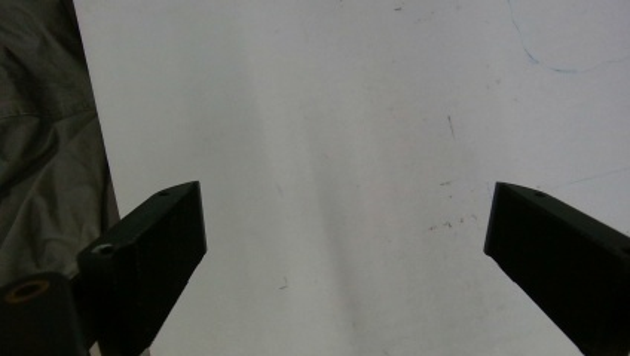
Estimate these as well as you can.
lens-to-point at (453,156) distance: 8.6 inches
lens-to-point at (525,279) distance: 3.3 inches
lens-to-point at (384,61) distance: 8.8 inches
